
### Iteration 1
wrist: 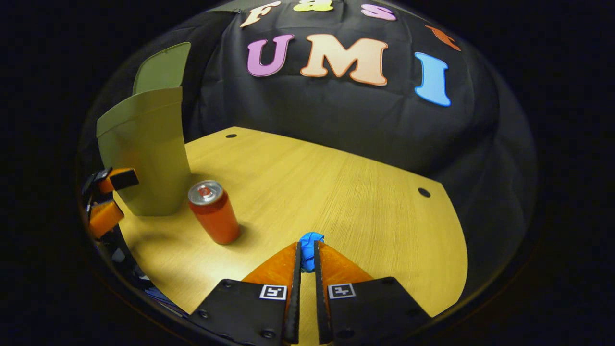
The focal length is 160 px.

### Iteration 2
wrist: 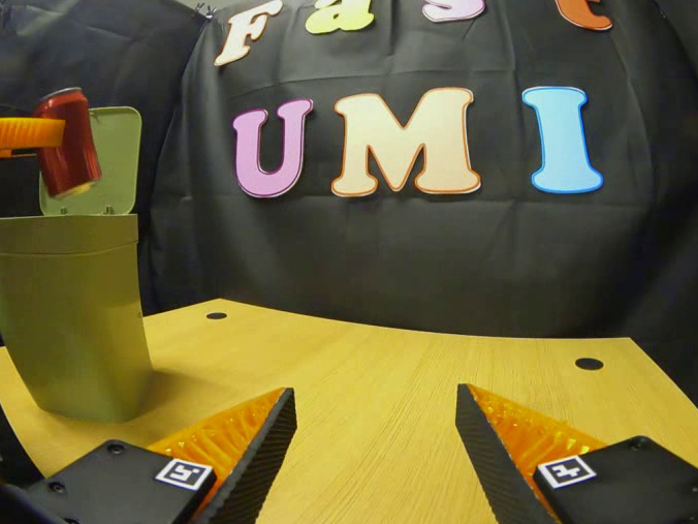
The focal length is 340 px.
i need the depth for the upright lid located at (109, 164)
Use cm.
38.6 cm.
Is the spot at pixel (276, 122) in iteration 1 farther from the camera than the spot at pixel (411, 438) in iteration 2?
Yes.
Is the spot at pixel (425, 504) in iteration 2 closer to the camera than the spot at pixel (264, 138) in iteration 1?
Yes.
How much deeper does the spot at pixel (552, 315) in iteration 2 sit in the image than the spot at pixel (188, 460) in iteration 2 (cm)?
53.6 cm.
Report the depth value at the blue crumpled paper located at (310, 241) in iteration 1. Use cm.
14.9 cm.
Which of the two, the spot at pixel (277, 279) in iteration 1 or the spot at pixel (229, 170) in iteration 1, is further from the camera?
The spot at pixel (229, 170) in iteration 1.
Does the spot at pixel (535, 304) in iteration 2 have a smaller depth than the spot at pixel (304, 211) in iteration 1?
No.
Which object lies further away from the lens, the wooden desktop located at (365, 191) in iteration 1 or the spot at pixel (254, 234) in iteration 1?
The wooden desktop located at (365, 191) in iteration 1.
